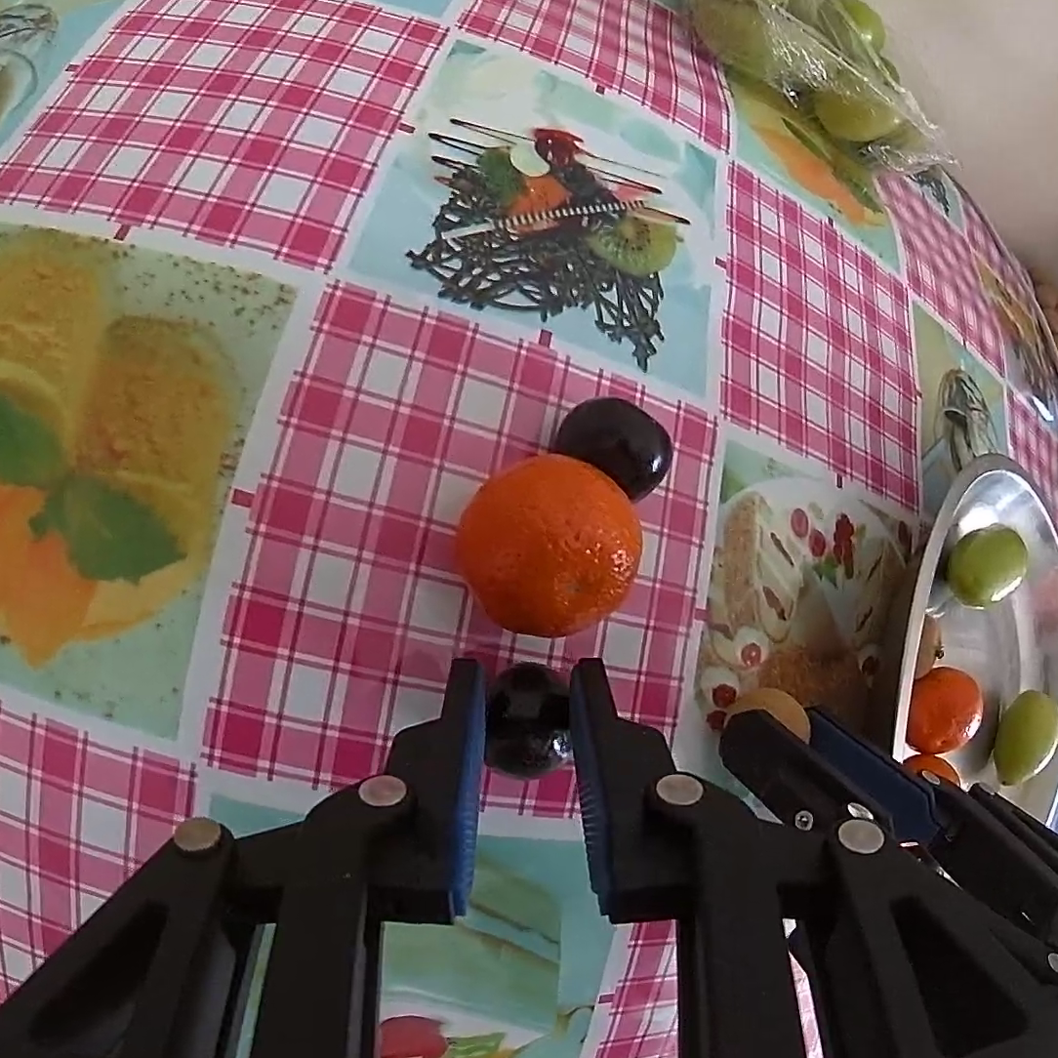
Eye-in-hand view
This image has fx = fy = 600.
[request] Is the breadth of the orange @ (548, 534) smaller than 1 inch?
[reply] No.
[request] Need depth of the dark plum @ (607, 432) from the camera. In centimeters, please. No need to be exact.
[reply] 14 centimeters, roughly.
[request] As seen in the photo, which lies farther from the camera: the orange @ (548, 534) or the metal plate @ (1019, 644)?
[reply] The metal plate is further away.
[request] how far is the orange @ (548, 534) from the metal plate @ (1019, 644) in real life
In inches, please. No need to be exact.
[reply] Roughly 13 inches in a straight line.
